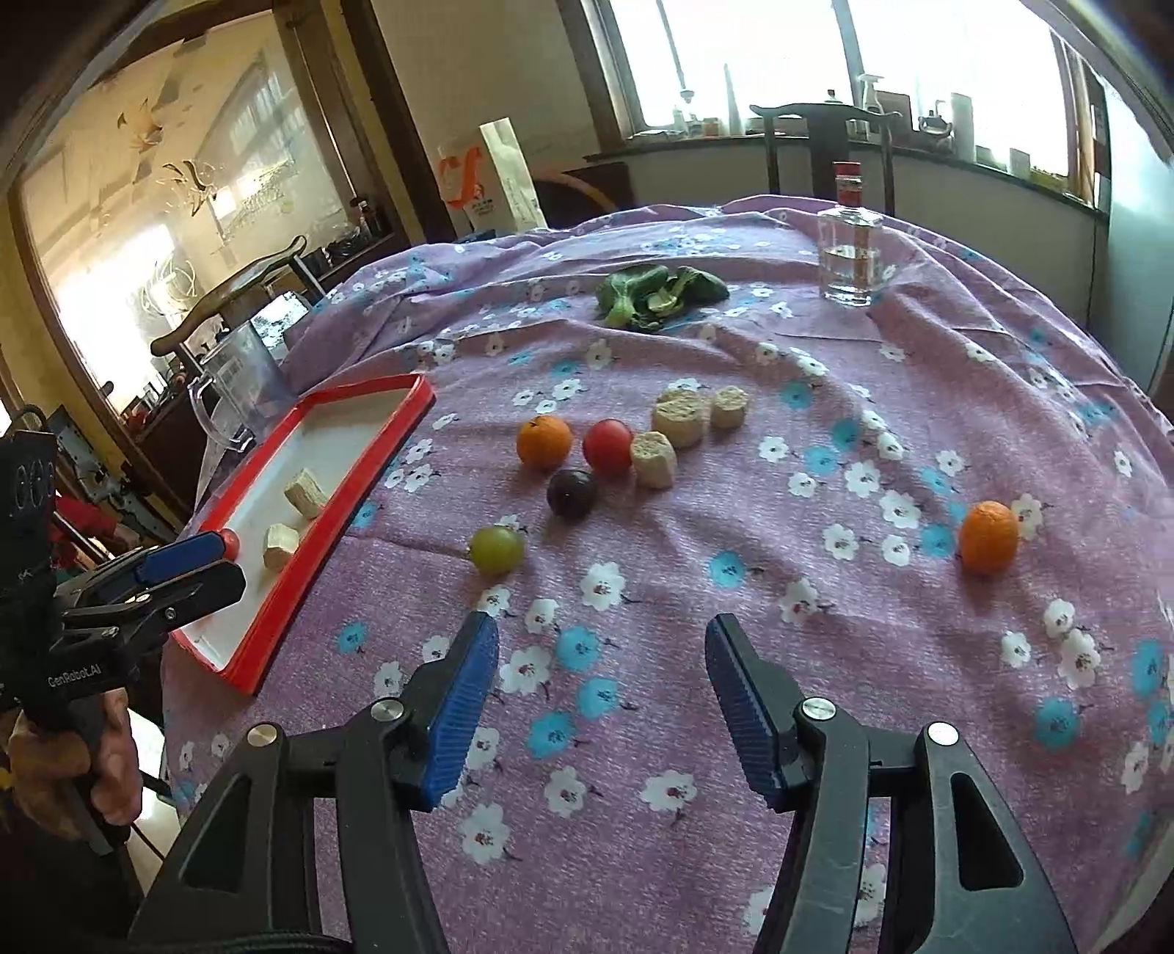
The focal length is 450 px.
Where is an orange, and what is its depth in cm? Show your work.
Position in the image: (544, 439)
Opposite edges: (534, 467), (553, 416)
Span in the image = sqrt((553 - 534)^2 + (467 - 416)^2) = 54 px
True span ≈ 3.4 cm
Distance = focal length * true span / span in the image = 450 * 3.4 / 54 = 28.3 cm
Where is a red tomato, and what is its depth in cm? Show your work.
Position in the image: (609, 439)
Opposite edges: (607, 419), (607, 475)
Span in the image = 475 - 419 = 56 px
True span ≈ 3.3 cm
Distance = focal length * true span / span in the image = 450 * 3.3 / 56 = 26.5 cm
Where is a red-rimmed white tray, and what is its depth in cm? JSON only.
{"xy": [344, 432], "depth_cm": 39.9}
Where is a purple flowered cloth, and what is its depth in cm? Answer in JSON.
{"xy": [601, 820], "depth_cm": 14.7}
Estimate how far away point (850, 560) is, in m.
0.195
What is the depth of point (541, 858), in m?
0.140
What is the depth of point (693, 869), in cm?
12.5
